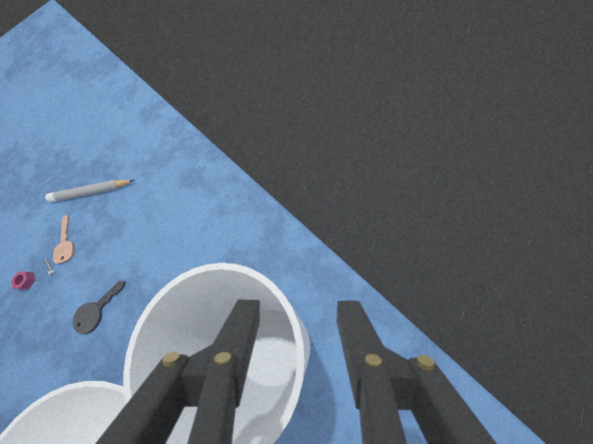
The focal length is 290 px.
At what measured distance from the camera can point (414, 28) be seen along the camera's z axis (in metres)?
1.145

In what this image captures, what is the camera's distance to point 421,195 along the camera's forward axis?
89.4 centimetres

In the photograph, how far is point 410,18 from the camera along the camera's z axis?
1169 mm

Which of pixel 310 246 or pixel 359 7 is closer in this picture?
pixel 310 246

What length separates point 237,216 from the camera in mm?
265

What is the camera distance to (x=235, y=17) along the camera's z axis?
139.0cm

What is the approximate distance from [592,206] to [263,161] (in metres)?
0.995

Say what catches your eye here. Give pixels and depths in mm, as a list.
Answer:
- cup (196,326): 174 mm
- bolt (49,267): 282 mm
- nut (23,280): 275 mm
- pen (86,190): 301 mm
- key (94,311): 255 mm

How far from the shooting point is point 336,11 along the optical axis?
126.6cm

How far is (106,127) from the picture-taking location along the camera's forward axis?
0.343 m

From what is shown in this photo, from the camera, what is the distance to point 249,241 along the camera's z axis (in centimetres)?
25.4

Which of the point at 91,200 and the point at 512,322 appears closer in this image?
the point at 91,200

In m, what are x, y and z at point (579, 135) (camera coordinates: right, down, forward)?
(0.859, -0.263, 0.866)

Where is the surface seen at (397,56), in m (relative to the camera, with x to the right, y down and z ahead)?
(0.391, -0.643, 1.110)

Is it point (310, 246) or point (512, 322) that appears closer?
point (310, 246)

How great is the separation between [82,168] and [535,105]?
1.226m

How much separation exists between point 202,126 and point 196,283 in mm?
1162

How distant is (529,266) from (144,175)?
3.052 feet
